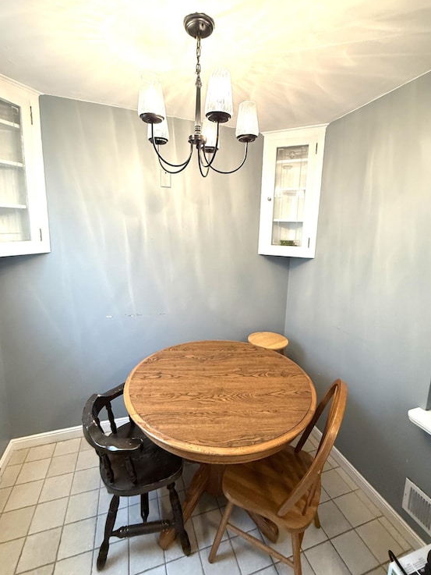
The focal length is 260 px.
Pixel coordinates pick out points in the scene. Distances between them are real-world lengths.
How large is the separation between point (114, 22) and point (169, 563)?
7.73 feet

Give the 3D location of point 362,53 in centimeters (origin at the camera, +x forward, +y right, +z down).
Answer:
(105, 64, -102)

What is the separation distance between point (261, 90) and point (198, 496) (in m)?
2.27

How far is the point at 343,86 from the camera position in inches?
51.4

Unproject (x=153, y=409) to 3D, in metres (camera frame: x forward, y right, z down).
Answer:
(1.15, -0.27, 0.52)

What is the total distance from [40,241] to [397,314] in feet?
7.18

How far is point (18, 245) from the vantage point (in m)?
1.55

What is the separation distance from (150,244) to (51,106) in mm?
1033

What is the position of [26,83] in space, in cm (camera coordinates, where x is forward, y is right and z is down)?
(140, -107, -116)

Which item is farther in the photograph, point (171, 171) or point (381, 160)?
point (171, 171)

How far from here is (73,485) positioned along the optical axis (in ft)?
5.53

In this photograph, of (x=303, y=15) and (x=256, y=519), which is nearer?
(x=303, y=15)

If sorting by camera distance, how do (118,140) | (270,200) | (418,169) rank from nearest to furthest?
(418,169), (118,140), (270,200)

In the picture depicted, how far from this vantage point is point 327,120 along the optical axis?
170 cm

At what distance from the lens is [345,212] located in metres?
1.68

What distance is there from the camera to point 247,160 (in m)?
1.94

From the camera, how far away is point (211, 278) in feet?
6.91

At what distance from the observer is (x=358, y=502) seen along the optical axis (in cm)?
160

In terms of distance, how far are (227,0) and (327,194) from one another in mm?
1287

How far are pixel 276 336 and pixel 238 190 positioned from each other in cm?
124

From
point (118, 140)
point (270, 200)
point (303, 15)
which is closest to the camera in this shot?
point (303, 15)

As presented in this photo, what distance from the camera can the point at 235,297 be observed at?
7.23 feet
